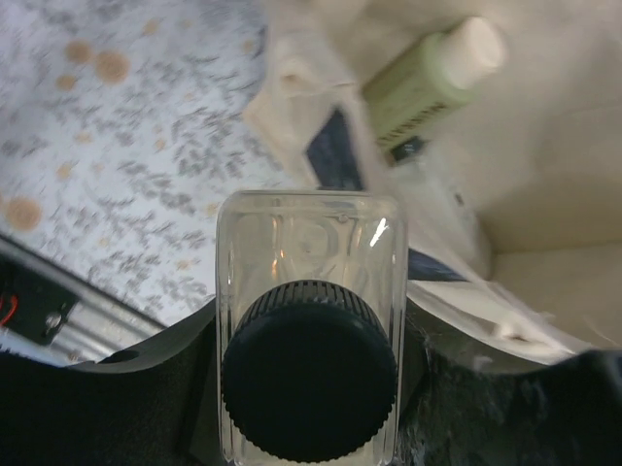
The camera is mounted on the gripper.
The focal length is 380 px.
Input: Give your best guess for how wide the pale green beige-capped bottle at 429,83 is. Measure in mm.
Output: Approximately 67 mm.
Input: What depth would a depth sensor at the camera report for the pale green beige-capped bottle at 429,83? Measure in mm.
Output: It's roughly 328 mm from the lens.
